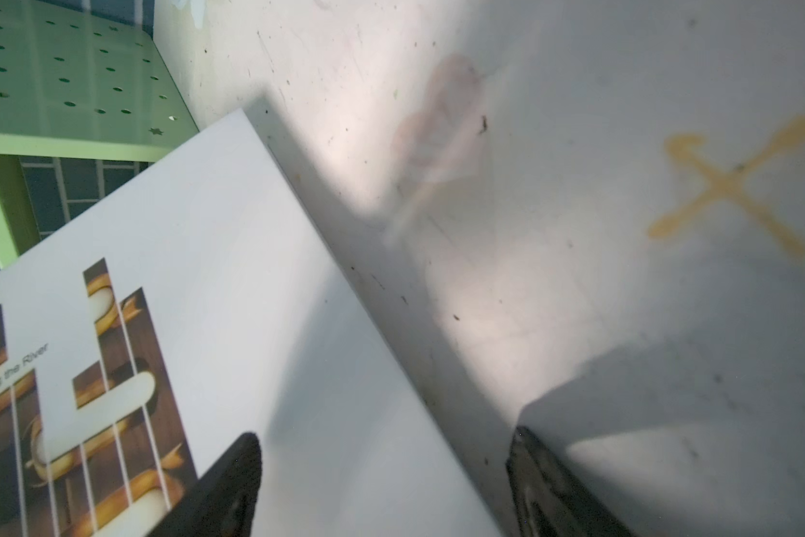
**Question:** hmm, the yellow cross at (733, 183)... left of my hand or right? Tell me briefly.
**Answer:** Relative to the end effector, the yellow cross at (733, 183) falls on the right.

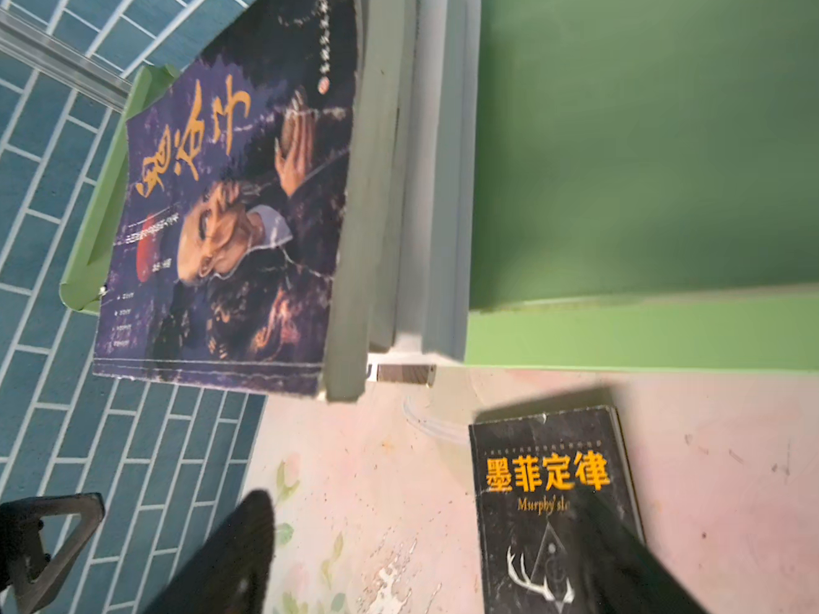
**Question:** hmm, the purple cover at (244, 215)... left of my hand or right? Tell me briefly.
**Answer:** Relative to the end effector, the purple cover at (244, 215) falls on the left.

